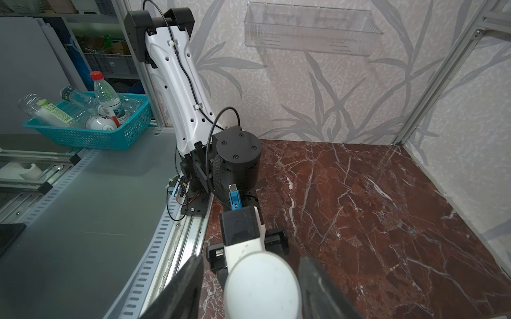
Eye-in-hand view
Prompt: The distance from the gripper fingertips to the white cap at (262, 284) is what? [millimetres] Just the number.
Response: 11

